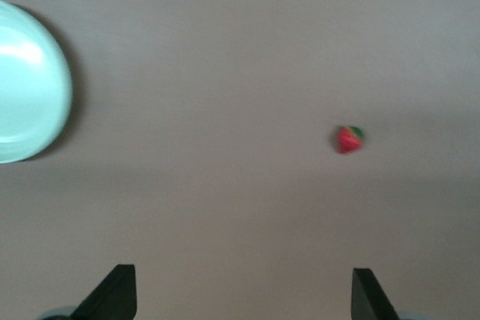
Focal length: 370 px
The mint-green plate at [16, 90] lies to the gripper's left.
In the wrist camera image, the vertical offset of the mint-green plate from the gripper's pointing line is 11 cm up.
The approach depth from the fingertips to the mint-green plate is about 30 cm.
